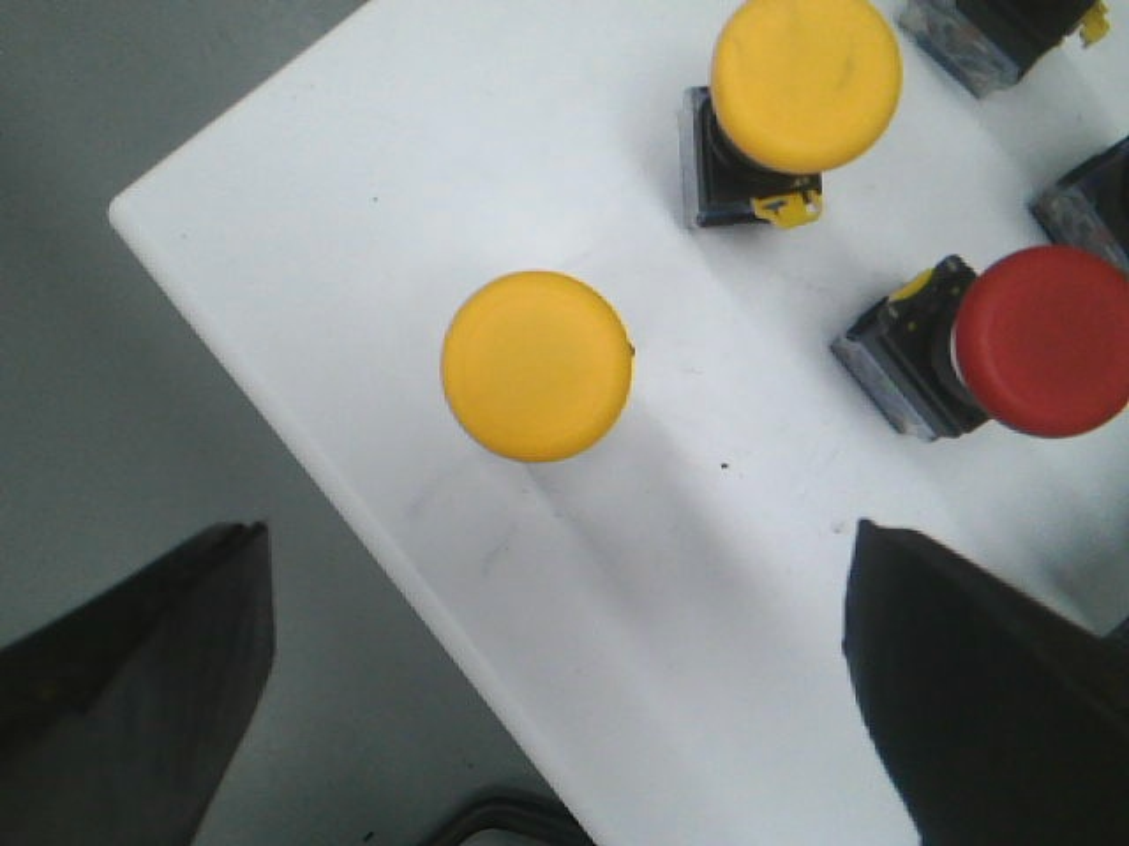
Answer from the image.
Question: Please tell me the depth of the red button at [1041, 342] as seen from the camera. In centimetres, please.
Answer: 17.1 centimetres

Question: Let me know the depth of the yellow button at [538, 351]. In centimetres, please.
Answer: 16.8 centimetres

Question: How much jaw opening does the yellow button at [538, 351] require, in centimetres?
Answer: 3.7 centimetres

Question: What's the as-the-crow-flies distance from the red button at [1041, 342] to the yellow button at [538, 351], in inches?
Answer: 3.9 inches

